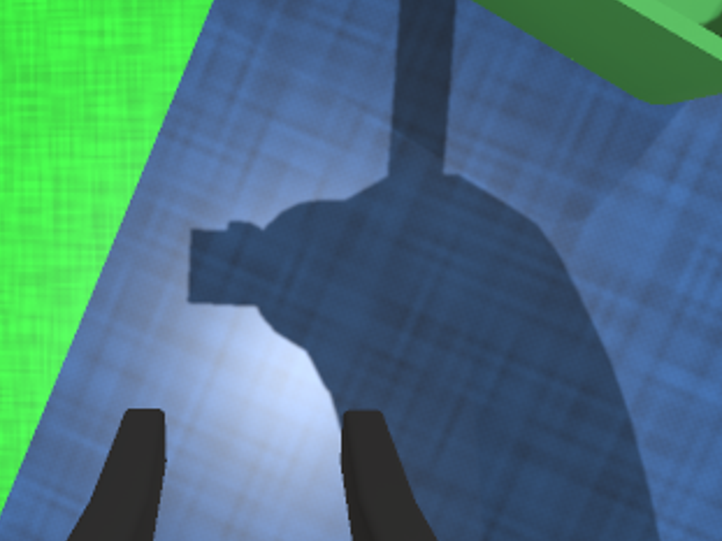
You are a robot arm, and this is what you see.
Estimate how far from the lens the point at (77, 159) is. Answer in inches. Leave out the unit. 10.3
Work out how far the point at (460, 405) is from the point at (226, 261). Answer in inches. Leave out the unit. 3.4
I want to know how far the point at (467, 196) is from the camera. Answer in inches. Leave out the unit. 10.4
